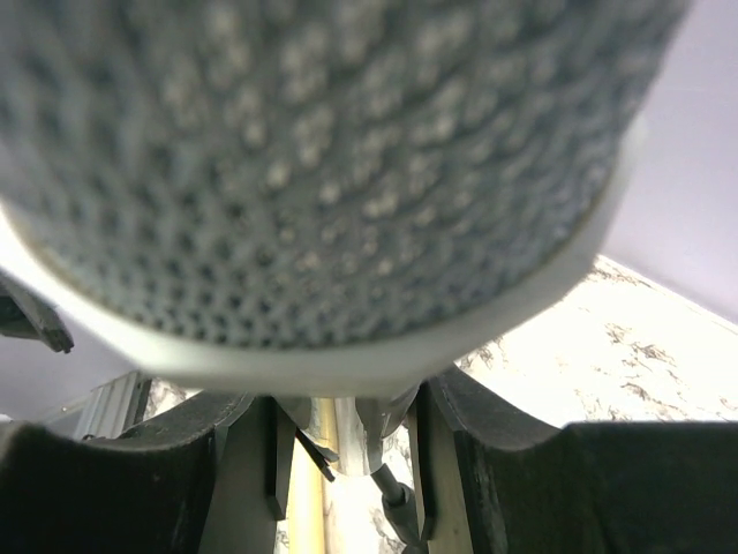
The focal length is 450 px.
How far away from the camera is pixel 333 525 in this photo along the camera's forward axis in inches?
17.32

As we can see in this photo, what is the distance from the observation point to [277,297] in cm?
6.1

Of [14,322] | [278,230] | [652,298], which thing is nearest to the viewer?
[278,230]

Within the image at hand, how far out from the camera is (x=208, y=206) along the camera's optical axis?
2.07 inches

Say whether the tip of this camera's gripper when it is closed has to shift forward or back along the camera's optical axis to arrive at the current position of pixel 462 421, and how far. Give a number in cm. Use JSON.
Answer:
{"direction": "back", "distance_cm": 7.6}

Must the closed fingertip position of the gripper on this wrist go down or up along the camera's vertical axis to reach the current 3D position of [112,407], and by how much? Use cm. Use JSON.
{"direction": "down", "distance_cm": 19.4}

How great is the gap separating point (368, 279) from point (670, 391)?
1.580ft

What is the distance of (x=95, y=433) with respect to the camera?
0.704m

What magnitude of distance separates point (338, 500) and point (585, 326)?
0.344m

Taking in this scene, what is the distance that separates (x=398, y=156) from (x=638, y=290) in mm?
599

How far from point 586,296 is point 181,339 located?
1.953 ft

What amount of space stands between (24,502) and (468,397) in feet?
0.228

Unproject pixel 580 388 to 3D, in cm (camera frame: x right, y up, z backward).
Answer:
(21.8, -11.3, -47.0)

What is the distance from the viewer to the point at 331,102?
0.048 meters

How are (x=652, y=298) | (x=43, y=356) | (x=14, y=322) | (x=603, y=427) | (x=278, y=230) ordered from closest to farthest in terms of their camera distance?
1. (x=603, y=427)
2. (x=278, y=230)
3. (x=14, y=322)
4. (x=652, y=298)
5. (x=43, y=356)

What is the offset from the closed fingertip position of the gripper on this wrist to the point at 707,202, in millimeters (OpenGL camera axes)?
(338, 96, -294)

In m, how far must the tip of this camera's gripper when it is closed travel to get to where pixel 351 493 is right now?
0.373

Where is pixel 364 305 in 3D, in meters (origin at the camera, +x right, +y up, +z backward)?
(-0.001, -0.004, -0.064)

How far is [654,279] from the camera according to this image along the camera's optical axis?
560 millimetres

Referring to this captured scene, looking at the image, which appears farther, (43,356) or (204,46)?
(43,356)

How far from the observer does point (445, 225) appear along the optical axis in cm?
5.7

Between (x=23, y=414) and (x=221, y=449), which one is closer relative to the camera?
(x=221, y=449)

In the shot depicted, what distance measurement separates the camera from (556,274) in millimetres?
65

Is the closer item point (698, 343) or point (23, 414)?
point (698, 343)

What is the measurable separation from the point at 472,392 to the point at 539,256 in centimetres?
3.6

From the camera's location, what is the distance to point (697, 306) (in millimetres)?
503

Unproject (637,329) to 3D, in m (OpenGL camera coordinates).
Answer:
(0.299, -0.056, -0.506)
